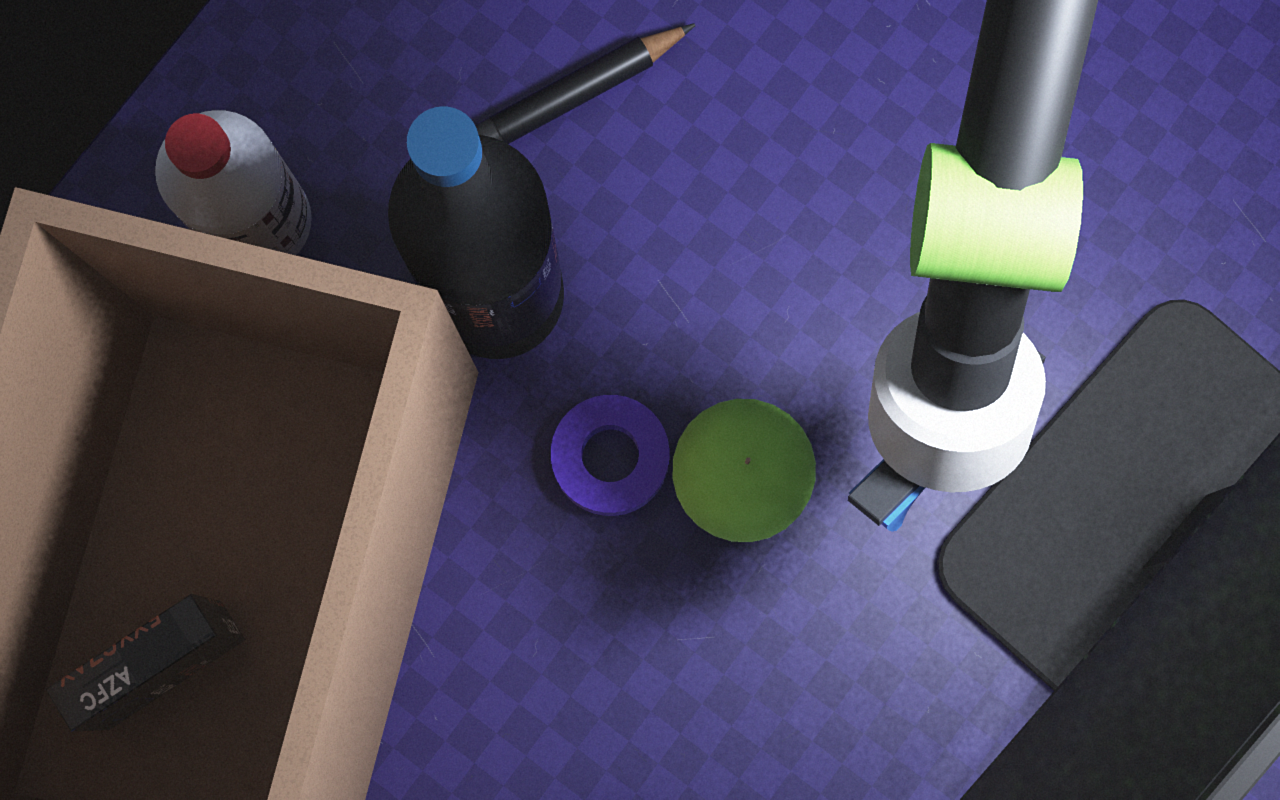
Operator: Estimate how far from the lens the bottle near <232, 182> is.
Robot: about 0.977 meters
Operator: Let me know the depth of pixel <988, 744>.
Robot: about 1.058 meters
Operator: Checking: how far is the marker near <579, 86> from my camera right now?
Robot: about 1.098 meters
